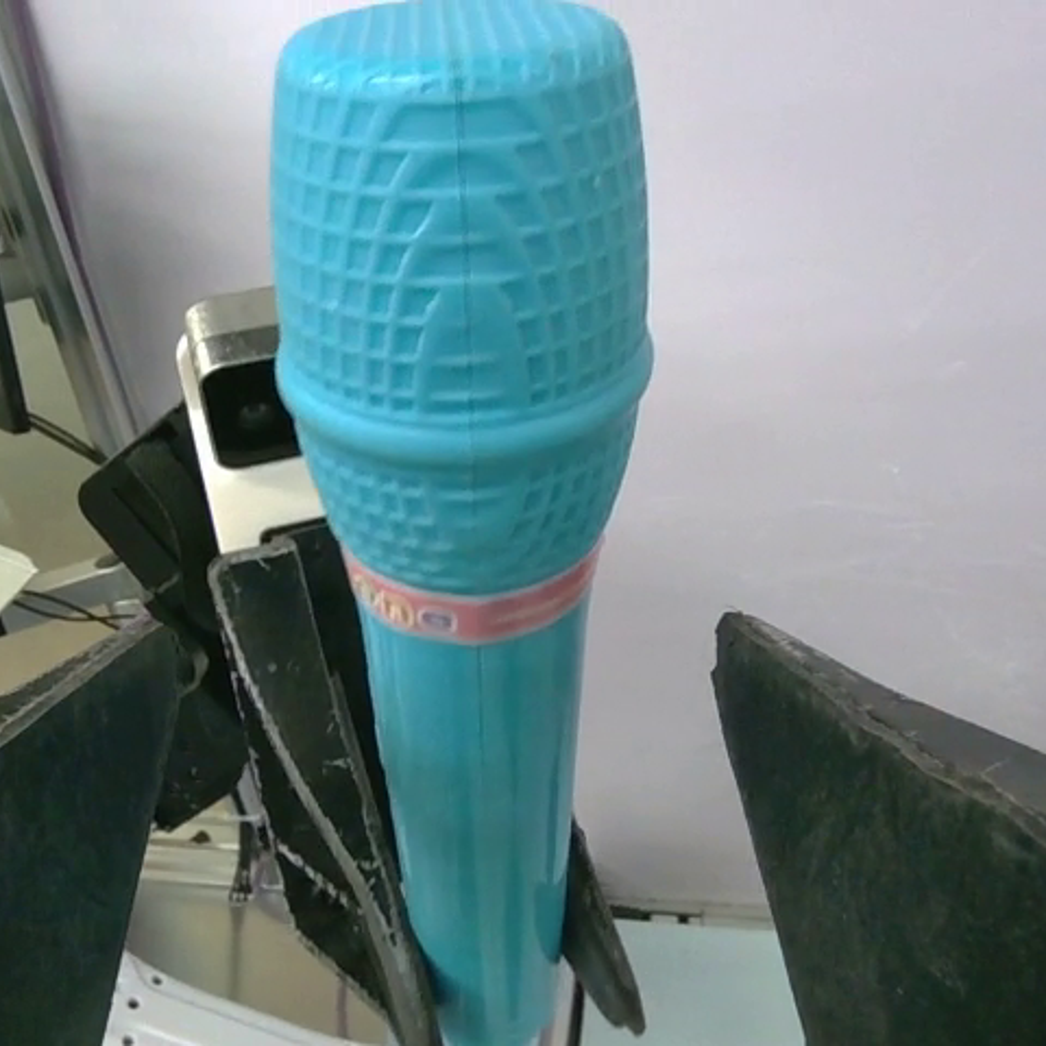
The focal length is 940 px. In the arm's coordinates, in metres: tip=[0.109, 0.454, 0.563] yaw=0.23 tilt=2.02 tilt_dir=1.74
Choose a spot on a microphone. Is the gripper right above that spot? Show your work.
Microphone: pixel (465, 436)
Spot straight below the gripper: (495, 955)
Gap right in the image ≈ 0.009 m (measured parallel to the ground, though from here the point appears left of the landing spot)
Gap up in the image ≈ -0.037 m (measured parallel to the ground, though from here the point appears above the landing spot)
Image right, in the arm's axes = (cos(yaw), sin(yaw)) = (cos(0.23), sin(0.23)) = (0.974, 0.228)
Image up, in the arm's axes = (-sin(yaw), cos(yaw)) = (-0.228, 0.974)
Move = gap right × image right + gap up × image up = 0.009 × (0.974, 0.228) + (-0.037) × (-0.228, 0.974) = (0.017, -0.034) m
New position = tip + move = (0.109, 0.454) + (0.017, -0.034) = (0.126, 0.420) m
Length of the move = √(0.017² + (-0.034)²) = 0.038 m
Lined up (within 0.02 m)? 0.038 ≥ 0.02, so no
